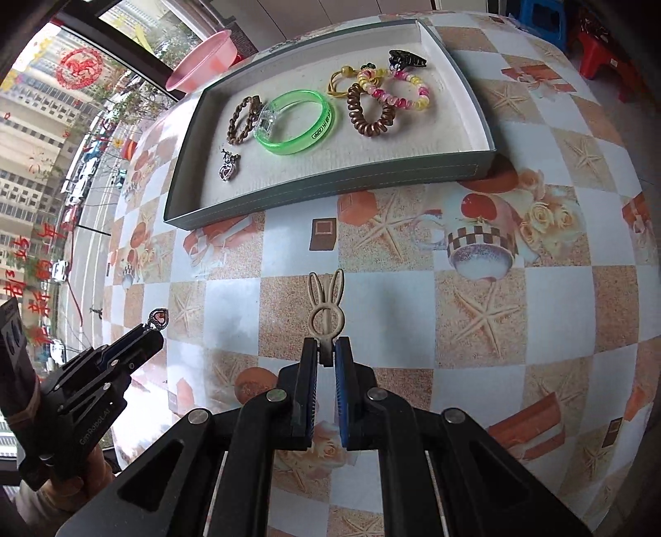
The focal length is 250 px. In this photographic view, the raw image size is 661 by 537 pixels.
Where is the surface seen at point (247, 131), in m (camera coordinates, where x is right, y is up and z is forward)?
(-0.078, 0.154, 0.219)

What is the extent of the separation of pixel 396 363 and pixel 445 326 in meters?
0.04

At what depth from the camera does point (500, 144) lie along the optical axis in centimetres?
14.1

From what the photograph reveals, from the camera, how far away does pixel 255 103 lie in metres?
0.22

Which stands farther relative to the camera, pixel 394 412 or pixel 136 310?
pixel 136 310

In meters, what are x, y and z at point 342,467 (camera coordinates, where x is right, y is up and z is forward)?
(0.014, -0.140, 0.154)

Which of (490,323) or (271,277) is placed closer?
(490,323)

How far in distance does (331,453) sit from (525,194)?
0.24 m

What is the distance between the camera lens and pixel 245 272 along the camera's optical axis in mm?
209

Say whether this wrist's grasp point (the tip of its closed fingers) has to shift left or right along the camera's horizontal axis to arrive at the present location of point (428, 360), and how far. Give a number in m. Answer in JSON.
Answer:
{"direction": "right", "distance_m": 0.065}

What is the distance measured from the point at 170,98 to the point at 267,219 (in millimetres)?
1349

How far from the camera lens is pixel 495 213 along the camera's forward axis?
140 millimetres

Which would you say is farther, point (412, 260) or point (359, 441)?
point (412, 260)

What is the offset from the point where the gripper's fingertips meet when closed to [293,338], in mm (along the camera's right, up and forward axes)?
(-24, -5, 55)

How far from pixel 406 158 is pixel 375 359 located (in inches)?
5.04

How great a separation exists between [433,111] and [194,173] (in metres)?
0.26

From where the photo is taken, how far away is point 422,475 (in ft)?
0.14

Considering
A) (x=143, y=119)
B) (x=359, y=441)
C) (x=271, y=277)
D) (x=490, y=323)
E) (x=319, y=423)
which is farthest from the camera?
(x=143, y=119)

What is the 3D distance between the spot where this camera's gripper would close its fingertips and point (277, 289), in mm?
81

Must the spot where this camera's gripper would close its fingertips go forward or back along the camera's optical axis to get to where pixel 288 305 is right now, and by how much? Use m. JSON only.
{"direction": "forward", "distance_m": 0.060}

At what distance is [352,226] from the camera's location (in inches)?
7.03

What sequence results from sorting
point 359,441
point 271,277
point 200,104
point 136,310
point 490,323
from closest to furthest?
1. point 359,441
2. point 490,323
3. point 271,277
4. point 200,104
5. point 136,310

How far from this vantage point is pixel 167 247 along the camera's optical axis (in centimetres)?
26.2

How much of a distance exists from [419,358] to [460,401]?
42 millimetres

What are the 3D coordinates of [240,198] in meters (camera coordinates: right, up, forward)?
(-0.064, 0.064, 0.180)

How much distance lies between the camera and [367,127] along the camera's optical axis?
167 millimetres

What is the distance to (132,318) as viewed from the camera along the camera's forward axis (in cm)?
27.9
